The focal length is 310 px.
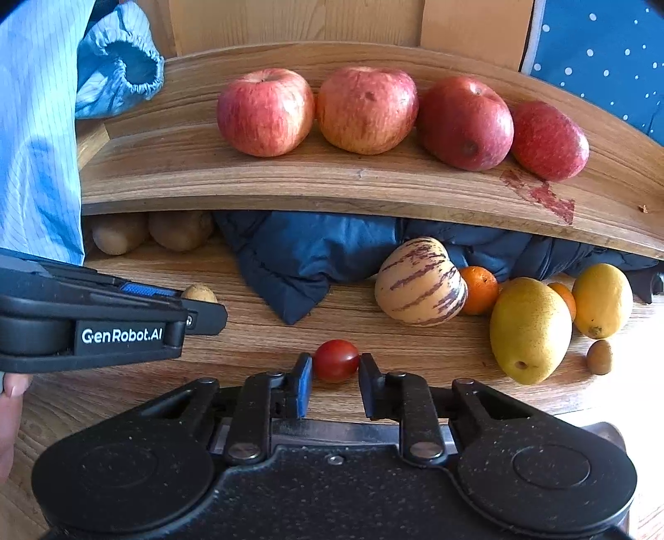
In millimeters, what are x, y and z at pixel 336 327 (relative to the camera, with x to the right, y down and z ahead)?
(0, 25, 193)

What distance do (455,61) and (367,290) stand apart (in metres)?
0.189

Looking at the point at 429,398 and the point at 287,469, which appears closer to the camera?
the point at 287,469

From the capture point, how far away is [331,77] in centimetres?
16.2

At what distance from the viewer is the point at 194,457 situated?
50 millimetres

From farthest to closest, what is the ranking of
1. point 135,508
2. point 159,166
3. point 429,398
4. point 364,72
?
point 159,166 > point 364,72 > point 429,398 > point 135,508

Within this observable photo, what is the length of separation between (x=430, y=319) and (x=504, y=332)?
0.044m

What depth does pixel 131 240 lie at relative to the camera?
0.214 metres

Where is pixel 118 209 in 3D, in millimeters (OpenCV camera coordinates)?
(-154, -55, 175)

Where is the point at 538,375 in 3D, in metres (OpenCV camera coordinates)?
(0.113, 0.049, 0.142)

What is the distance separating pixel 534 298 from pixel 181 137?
28.0 centimetres

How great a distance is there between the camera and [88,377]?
0.157 m

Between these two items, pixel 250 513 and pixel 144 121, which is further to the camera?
pixel 144 121

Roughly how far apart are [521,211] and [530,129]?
0.066 m

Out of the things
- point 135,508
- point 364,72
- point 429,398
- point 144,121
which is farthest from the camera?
point 144,121

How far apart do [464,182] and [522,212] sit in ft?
0.140

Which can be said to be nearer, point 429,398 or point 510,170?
point 429,398

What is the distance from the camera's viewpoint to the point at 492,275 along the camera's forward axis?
0.190m

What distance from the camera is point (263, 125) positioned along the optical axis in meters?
0.155

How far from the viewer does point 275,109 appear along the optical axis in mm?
152

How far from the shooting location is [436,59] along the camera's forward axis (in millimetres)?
177

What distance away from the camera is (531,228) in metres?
0.170
